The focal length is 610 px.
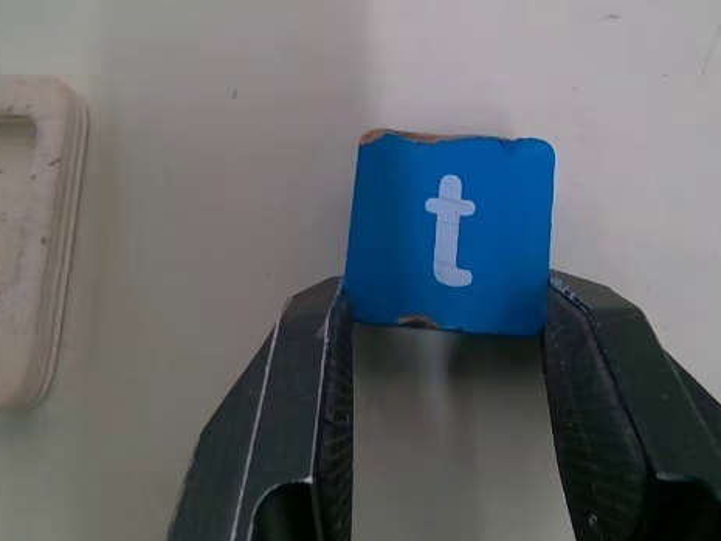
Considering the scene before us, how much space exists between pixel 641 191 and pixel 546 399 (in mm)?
42

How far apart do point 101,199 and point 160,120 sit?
18mm

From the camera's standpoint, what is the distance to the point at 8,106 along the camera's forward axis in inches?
4.22

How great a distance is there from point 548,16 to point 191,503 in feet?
0.349

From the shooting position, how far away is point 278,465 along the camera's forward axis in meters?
0.062

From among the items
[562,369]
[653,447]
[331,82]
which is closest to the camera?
[653,447]

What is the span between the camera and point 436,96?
11.6cm

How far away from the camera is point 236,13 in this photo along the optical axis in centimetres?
12.0

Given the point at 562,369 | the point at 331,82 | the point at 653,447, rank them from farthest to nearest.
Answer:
the point at 331,82 > the point at 562,369 > the point at 653,447

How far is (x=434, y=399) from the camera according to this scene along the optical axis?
0.335 ft

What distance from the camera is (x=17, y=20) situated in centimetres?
11.9

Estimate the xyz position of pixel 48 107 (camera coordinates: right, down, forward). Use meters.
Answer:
(-0.054, -0.028, 0.107)

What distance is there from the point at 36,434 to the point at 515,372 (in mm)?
79

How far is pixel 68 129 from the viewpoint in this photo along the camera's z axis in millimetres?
108

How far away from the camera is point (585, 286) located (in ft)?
0.287

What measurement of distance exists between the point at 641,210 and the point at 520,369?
37mm

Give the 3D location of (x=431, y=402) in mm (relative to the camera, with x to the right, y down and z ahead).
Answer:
(12, 22, 102)

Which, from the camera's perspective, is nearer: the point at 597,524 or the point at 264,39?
the point at 597,524

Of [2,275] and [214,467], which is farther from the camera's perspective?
[2,275]

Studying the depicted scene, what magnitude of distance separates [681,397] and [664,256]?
0.051 m

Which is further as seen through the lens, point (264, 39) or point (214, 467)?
point (264, 39)

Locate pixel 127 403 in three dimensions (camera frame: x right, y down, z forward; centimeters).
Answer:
(-3.8, 2.2, 10.2)

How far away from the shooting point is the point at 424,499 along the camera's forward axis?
0.097 metres
